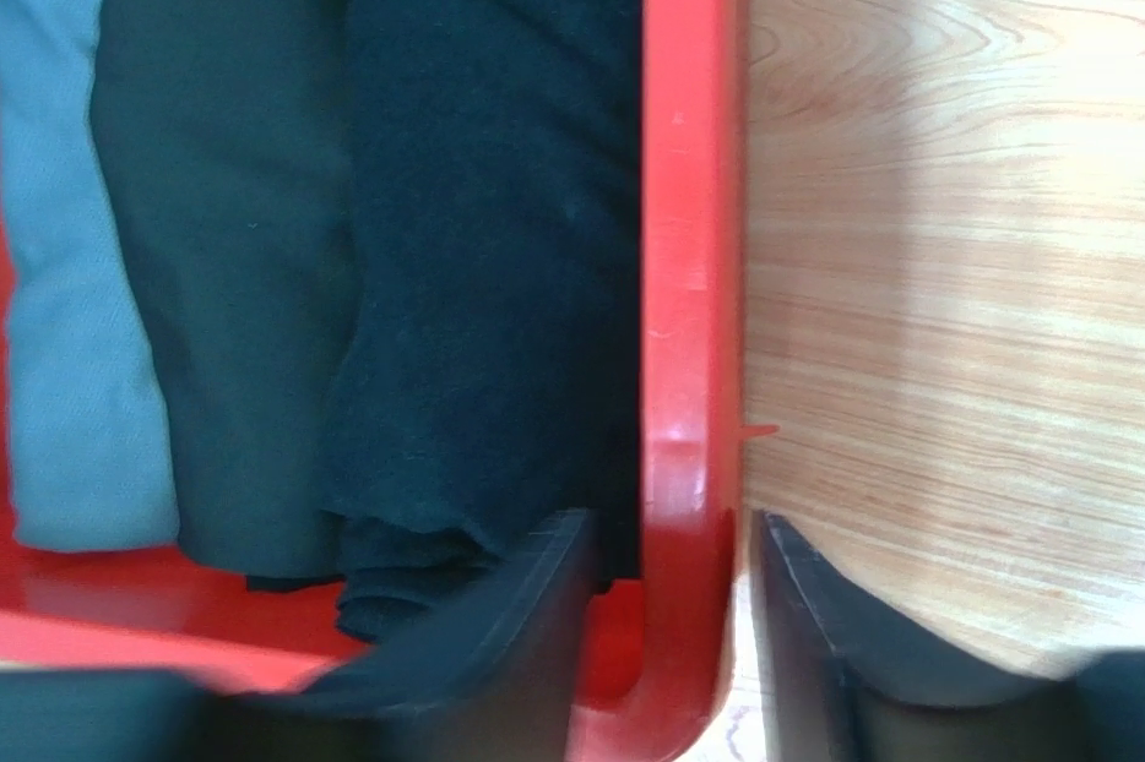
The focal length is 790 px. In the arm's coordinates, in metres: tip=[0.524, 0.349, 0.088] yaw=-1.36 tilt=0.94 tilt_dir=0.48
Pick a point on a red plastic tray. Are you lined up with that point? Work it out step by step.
Red plastic tray: at (0, 602)
Where the gripper would land if lowered vertically: (670, 529)
Offset right in the picture ≈ -0.169 m
Offset up in the picture ≈ -0.022 m
Picture right, in the arm's axes = (cos(yaw), sin(yaw)) = (cos(-1.36), sin(-1.36)) = (0.209, -0.978)
Picture up, in the arm's axes = (-sin(yaw), cos(yaw)) = (0.978, 0.209)
Move = offset right × picture right + offset up × picture up = -0.169 × (0.209, -0.978) + (-0.022) × (0.978, 0.209) = (-0.057, 0.161) m
New position = tip + move = (0.524, 0.349) + (-0.057, 0.161) = (0.467, 0.510) m
Distance to move = √((-0.057)² + 0.161²) = 0.171 m
Lined up (within 0.02 m)? 0.171 ≥ 0.02, so no
